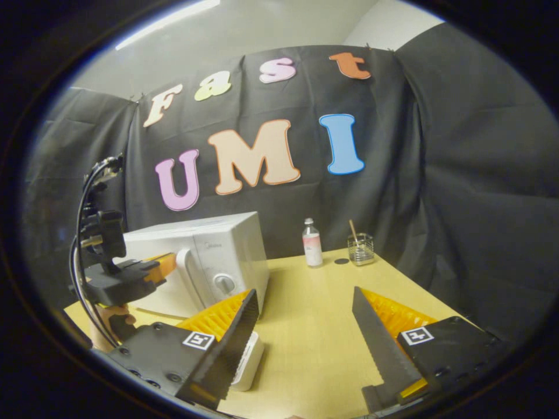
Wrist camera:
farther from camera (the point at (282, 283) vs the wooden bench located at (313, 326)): the point at (282, 283)
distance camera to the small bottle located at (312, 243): 619 mm
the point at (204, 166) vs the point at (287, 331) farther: the point at (204, 166)
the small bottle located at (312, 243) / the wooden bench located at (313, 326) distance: 346 mm
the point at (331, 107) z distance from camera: 690 mm
